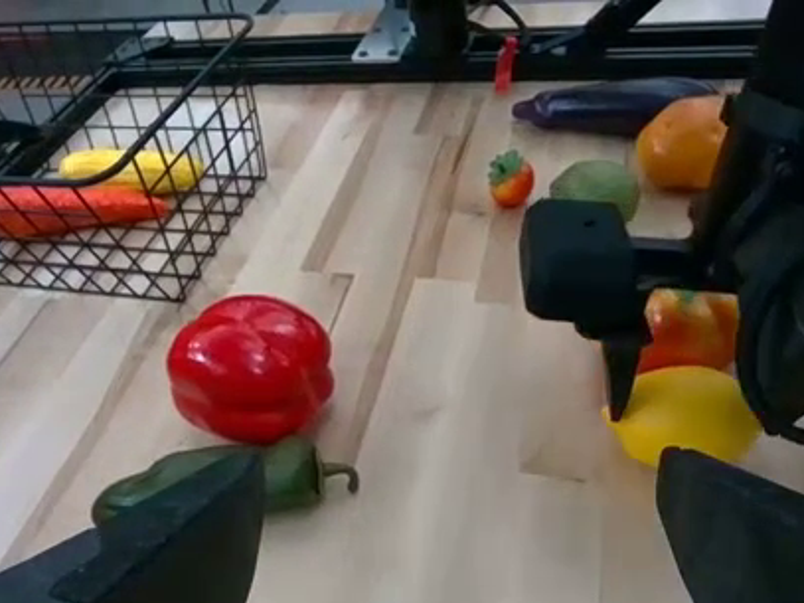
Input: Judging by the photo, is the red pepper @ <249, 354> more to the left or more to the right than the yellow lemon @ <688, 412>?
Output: Left.
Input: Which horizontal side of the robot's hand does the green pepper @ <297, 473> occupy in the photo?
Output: Left.
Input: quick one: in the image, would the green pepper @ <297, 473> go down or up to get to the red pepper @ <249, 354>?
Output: Up.
